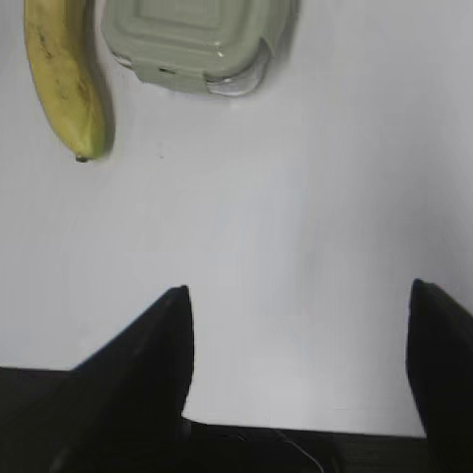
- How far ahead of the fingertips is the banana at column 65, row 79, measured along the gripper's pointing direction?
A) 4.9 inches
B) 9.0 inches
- B) 9.0 inches
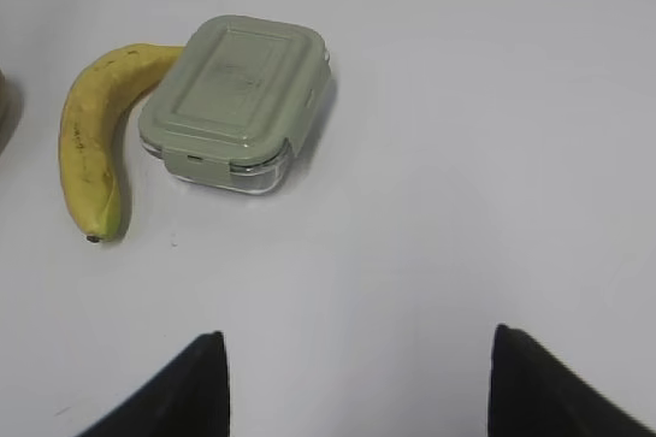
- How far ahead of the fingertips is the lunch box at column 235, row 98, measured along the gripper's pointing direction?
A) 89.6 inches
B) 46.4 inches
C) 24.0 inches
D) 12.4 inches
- D) 12.4 inches
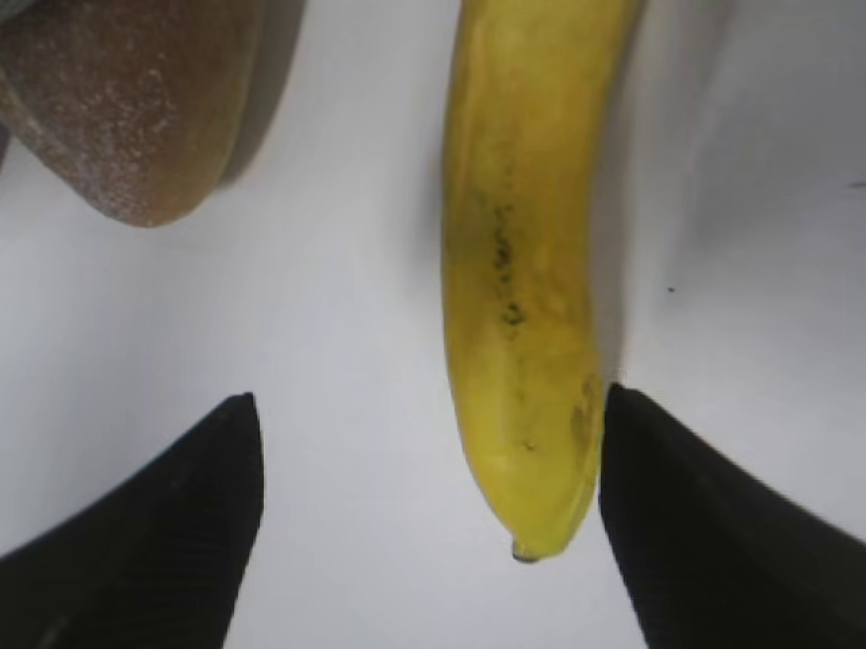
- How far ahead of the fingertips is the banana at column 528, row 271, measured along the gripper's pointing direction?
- 1.1 inches
